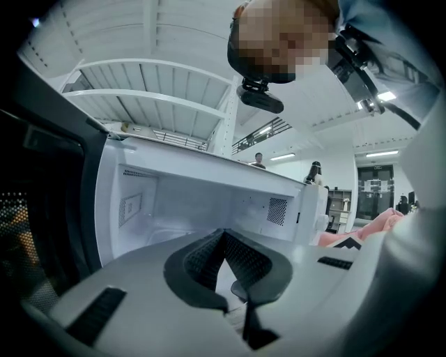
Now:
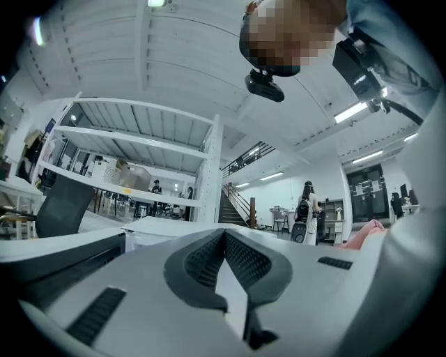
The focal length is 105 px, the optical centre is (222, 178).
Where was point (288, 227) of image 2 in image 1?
hidden
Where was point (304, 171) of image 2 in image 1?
[316, 156]
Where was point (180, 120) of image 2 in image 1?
[195, 77]
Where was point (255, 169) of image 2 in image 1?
[266, 147]
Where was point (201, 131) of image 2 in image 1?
[217, 91]
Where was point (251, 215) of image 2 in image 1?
hidden
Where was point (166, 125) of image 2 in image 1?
[178, 83]
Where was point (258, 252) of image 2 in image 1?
on the gripper
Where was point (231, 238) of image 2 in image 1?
on the gripper
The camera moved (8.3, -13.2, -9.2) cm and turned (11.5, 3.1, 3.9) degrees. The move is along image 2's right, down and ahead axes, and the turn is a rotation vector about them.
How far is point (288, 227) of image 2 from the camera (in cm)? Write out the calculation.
In image 1: hidden, so can't triangulate
Depth by eye ≈ 290.8 cm
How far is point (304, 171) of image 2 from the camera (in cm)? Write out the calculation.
In image 1: (316, 156)
Lens distortion: too large to triangulate
Depth by eye ≈ 319.0 cm
